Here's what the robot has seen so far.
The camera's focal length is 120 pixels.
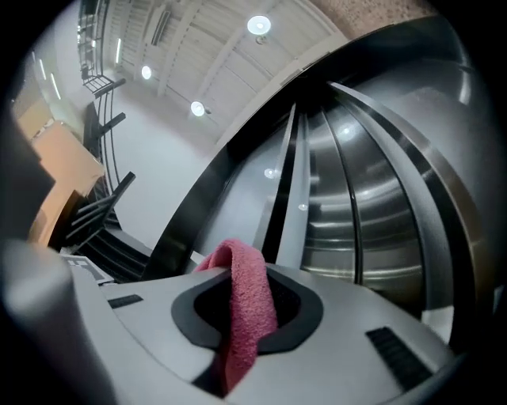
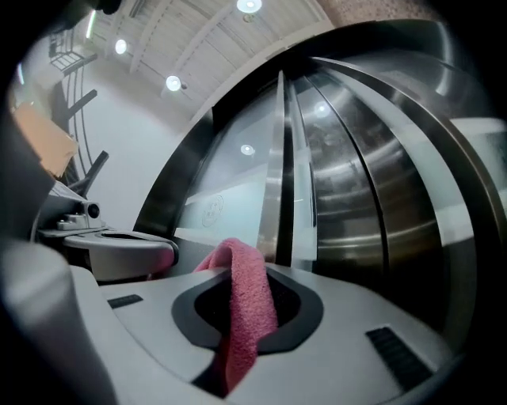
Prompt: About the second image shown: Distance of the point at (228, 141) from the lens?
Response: The point at (228, 141) sits 0.73 m from the camera.

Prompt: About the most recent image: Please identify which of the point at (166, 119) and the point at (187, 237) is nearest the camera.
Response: In the comparison between the point at (166, 119) and the point at (187, 237), the closer to the camera is the point at (187, 237).

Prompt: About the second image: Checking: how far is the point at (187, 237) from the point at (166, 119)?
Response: The segment joining the point at (187, 237) and the point at (166, 119) has a length of 5.84 m.

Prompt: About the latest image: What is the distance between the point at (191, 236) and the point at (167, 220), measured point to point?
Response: A string stretched from the point at (191, 236) to the point at (167, 220) would measure 0.37 m.

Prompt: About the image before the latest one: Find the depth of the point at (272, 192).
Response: Along the camera's viewing axis, the point at (272, 192) is 0.24 m out.

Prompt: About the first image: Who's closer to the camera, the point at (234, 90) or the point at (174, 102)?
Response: Checking the point at (234, 90) against the point at (174, 102), the one with less depth is the point at (234, 90).

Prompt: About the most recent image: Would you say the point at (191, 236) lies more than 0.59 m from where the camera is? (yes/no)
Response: no

